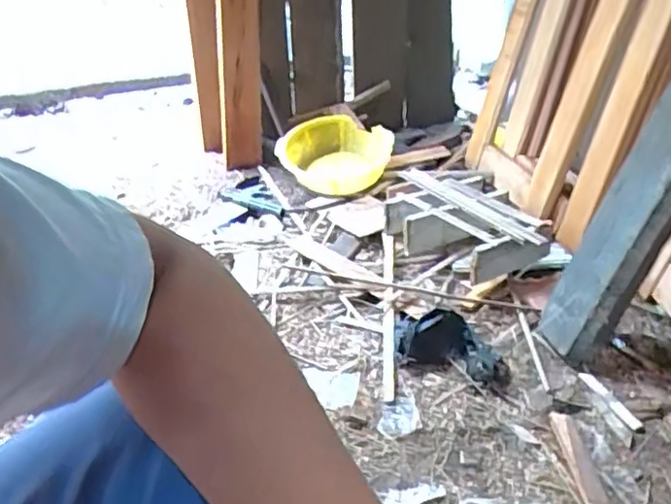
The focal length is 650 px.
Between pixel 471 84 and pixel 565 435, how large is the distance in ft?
5.641

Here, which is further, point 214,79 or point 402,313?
point 214,79

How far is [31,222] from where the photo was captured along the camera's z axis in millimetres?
272

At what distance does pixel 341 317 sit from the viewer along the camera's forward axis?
1278mm

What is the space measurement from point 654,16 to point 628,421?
71.8 cm

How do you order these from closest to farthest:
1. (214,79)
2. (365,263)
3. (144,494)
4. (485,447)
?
(144,494)
(485,447)
(365,263)
(214,79)

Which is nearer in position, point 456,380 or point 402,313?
point 456,380

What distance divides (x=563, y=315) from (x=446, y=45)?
95.9 cm

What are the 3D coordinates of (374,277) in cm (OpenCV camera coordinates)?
(8.0, 5.2, 133.9)

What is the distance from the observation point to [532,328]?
1207mm

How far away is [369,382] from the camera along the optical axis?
1113 millimetres

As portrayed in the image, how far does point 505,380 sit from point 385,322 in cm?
24.4

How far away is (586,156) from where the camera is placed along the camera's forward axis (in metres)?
1.503

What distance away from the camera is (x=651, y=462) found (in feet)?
3.109

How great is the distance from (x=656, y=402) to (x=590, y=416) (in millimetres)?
125

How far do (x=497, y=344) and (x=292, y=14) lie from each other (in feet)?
3.534

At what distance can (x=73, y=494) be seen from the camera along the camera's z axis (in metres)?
0.360

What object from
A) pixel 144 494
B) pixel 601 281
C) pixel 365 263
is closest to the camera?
pixel 144 494

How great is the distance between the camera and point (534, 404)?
1.050 metres

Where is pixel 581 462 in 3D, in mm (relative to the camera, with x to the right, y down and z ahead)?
(359, 308, 950)

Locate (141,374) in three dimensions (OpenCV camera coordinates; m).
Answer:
(-0.099, 0.063, 0.334)

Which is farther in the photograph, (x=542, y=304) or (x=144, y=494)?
(x=542, y=304)

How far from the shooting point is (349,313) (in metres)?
1.281
